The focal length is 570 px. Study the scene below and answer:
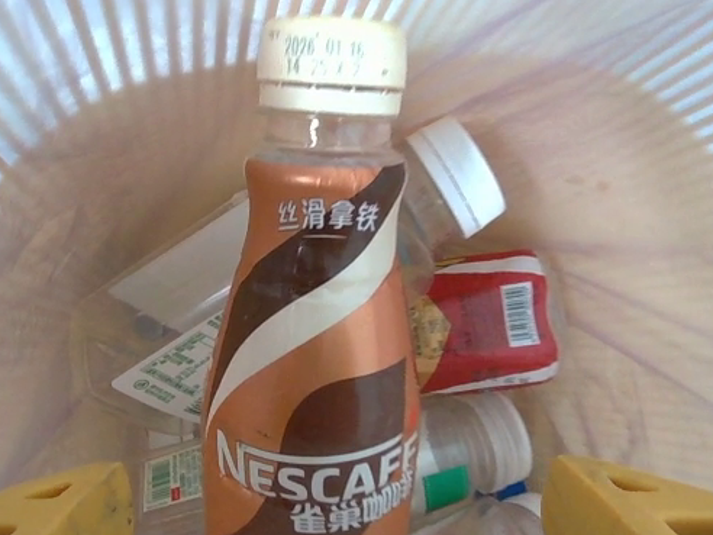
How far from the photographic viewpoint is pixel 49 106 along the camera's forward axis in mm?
117

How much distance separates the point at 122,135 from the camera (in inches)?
5.65

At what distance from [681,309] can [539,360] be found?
5.4 centimetres

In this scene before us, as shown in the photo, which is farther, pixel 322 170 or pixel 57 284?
pixel 57 284

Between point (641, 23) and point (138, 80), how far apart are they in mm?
124

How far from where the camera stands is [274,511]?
0.128 m

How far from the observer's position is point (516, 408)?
268 millimetres

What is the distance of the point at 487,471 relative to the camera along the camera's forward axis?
0.760 feet

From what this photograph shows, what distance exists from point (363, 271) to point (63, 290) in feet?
0.382

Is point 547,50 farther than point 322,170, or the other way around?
point 547,50

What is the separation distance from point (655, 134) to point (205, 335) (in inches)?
6.14

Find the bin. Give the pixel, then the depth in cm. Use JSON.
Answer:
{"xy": [15, 145], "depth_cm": 11.7}

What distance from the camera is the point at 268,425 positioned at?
12.4 centimetres

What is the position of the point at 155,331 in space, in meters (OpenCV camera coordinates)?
(-0.071, 0.023, 0.198)

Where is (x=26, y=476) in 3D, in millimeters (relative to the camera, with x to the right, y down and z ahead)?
(-91, 58, 151)

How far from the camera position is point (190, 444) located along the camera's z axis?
21.7 cm

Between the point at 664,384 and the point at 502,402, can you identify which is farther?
the point at 502,402

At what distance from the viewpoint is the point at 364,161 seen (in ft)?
0.391
